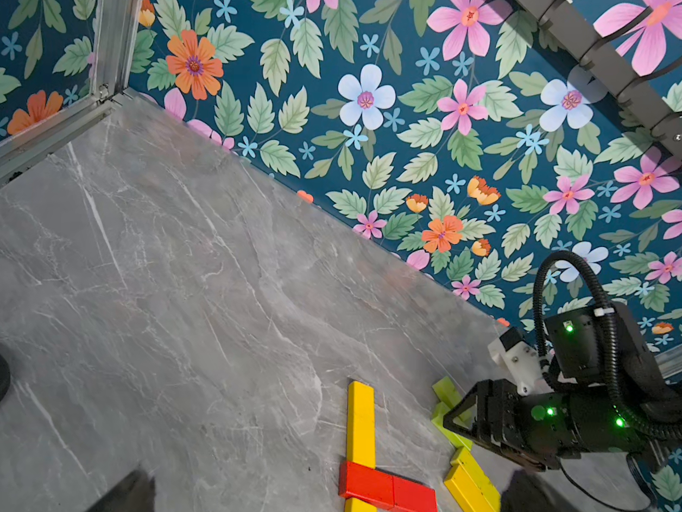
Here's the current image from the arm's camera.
<question>Say the depth of the spot at pixel (271, 142). Use millimetres. Answer in JSON.</question>
<answer>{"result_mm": 599}</answer>
<question>Kindly provide the distance between the spot at pixel (55, 107) and the red crossbar at pixel (387, 492). Use millimetres. Answer in JSON.</question>
<answer>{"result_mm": 606}</answer>
<question>Tell me the distance from the viewpoint to the red crossbar at pixel (387, 492). Use millimetres. Answer in JSON.</question>
<answer>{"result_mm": 365}</answer>
<question>Estimate how far the spot at pixel (620, 425) lies from the spot at pixel (91, 368) in the physical scene. Use millimetres. Answer in JSON.</question>
<answer>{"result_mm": 449}</answer>
<question>Of the spot at pixel (620, 425) and the spot at pixel (267, 126), which has the smaller depth? Answer in JSON.</question>
<answer>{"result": "spot at pixel (620, 425)"}</answer>
<question>Please estimate how far the spot at pixel (223, 266) lies from the spot at pixel (267, 126). Use millimetres. Answer in JSON.</question>
<answer>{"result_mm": 246}</answer>
<question>how far apart the spot at pixel (374, 38) and the spot at pixel (271, 142)
Use millimetres. Answer in JSON.</question>
<answer>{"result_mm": 207}</answer>
<question>Which of the spot at pixel (223, 266) or the spot at pixel (91, 368) is the shorter distance from the camera? Answer in JSON.</question>
<answer>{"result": "spot at pixel (91, 368)"}</answer>
